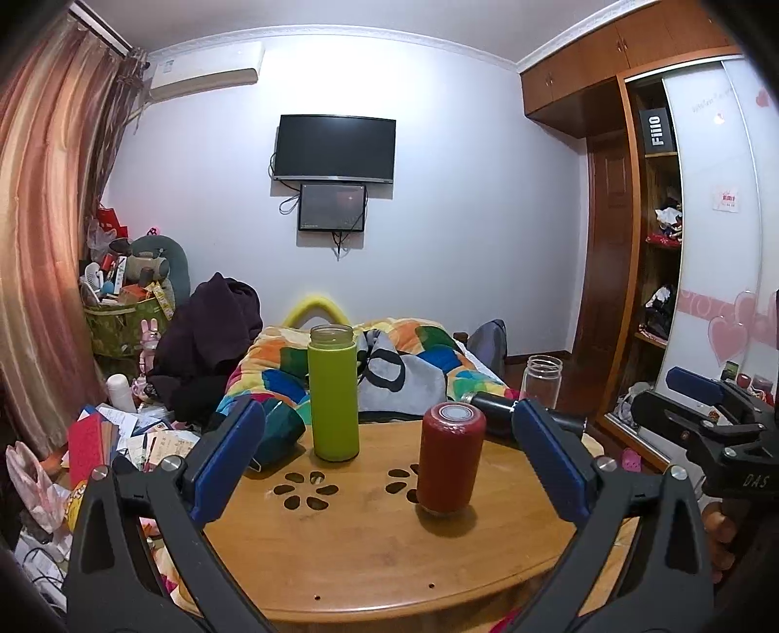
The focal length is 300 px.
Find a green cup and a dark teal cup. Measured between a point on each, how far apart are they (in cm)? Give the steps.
Green cup: pixel (333, 395), depth ~ 35.5 cm
Dark teal cup: pixel (277, 434), depth ~ 34.0 cm
Difference in the image plane ~ 9.0 cm
Depth difference = 35.5 - 34.0 = 1.5 cm
Straight-line distance = sqrt(difference in the image plane**2 + depth difference**2) = sqrt(9.0**2 + 1.5**2) = 9.1 cm
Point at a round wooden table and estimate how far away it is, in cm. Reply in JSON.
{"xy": [370, 550], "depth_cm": 22.2}
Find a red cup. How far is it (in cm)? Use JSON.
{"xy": [450, 458], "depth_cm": 24.5}
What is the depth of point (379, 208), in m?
1.818
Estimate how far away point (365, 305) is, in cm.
195.3
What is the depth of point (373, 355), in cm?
75.9
